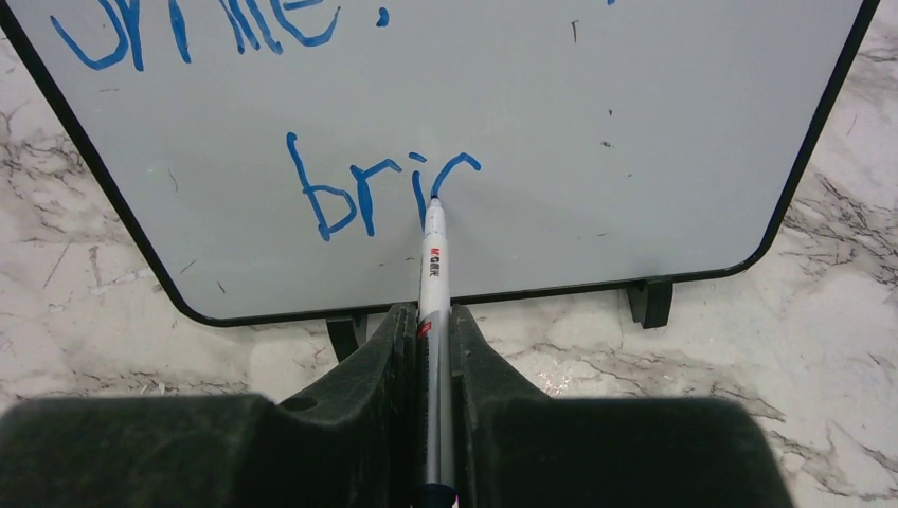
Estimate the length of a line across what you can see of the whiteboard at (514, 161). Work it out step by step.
Physical size ≈ 29.2 cm
Endpoints: (88, 161), (801, 161)
Size in pixels = 801 − 88 = 713 px
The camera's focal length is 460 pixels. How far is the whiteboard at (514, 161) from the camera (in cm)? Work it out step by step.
Depth = focal length × physical size / size in pixels = 460 × 29.2 / 713 = 18.8 cm
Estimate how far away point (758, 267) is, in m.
0.267
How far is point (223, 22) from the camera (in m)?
0.154
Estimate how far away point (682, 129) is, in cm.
18.3
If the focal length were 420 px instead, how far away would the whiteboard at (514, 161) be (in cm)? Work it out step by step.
Depth = focal length × physical size / size in pixels = 420 × 29.2 / 713 = 17.2 cm
